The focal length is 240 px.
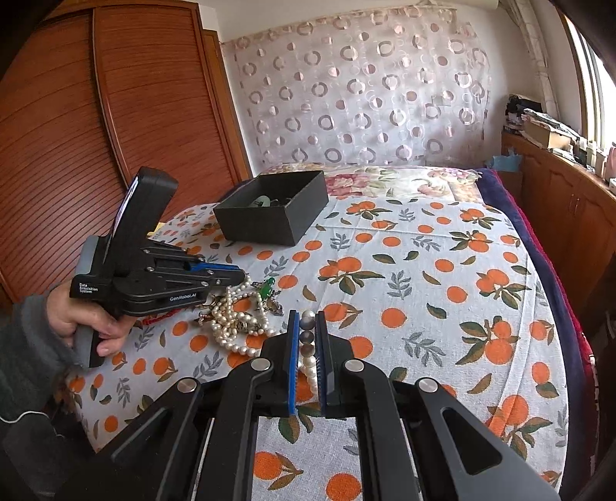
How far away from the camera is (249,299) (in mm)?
242

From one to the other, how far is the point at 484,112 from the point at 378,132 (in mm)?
1014

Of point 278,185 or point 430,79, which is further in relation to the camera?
point 430,79

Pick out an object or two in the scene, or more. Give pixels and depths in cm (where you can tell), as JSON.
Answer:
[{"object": "cloth", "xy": [423, 269], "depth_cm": 22.2}, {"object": "wooden wardrobe", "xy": [96, 135]}, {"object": "floral blanket", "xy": [385, 180], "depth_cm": 111.3}]

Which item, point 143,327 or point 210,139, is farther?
point 210,139

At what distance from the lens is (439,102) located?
1401 millimetres

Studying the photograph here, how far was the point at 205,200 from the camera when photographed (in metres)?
1.210

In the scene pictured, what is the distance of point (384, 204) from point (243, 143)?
2329mm

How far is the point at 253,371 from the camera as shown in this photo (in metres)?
0.075

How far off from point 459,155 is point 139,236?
2232 mm

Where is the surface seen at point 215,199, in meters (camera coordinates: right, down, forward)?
(-0.535, -0.355, 1.278)

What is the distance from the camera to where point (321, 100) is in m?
1.749

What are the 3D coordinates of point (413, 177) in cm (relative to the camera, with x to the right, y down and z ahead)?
(55.0, -42.3, 108.5)

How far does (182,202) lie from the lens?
1.053 meters

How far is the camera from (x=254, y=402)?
0.216 ft

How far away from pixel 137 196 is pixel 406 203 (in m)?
0.340

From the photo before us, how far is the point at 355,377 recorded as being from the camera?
0.241ft

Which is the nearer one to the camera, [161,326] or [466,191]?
[161,326]
